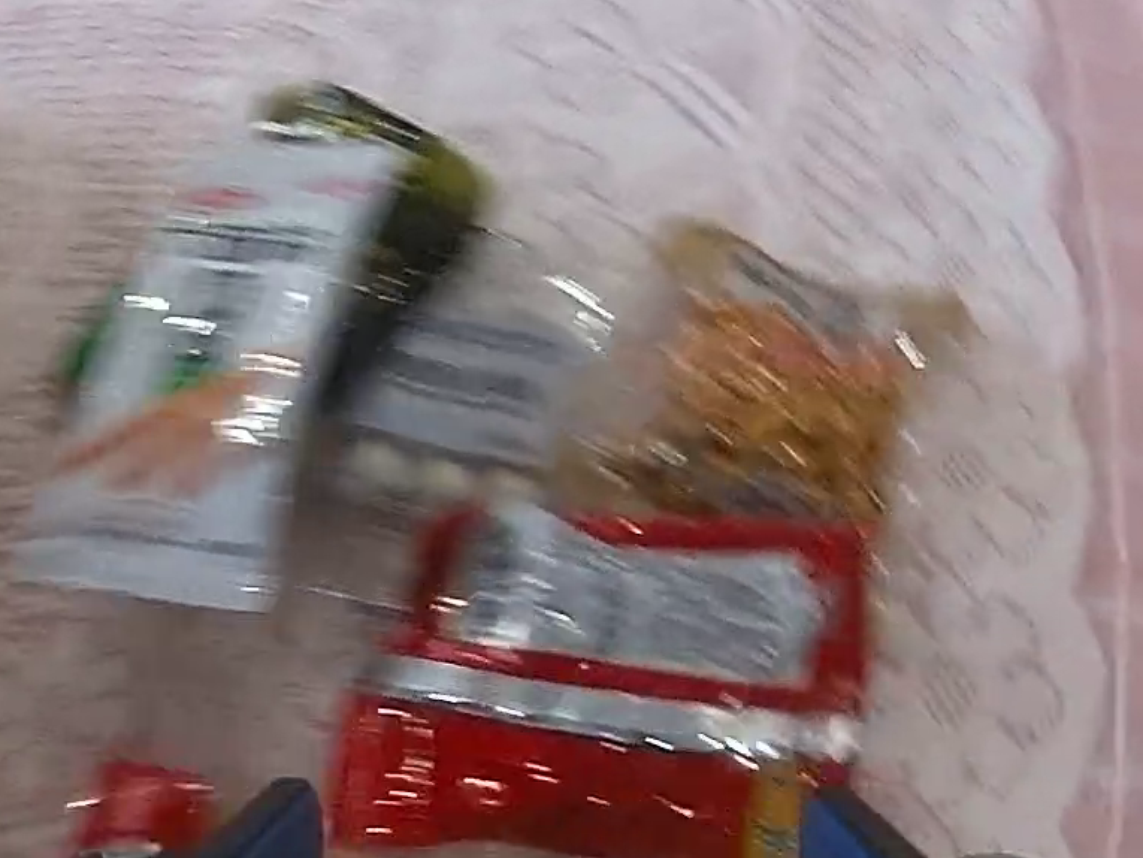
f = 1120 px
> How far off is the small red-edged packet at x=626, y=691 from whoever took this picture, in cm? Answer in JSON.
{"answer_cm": 25.1}
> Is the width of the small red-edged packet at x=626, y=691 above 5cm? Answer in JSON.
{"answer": true}
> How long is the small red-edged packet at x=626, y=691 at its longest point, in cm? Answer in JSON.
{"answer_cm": 11.7}
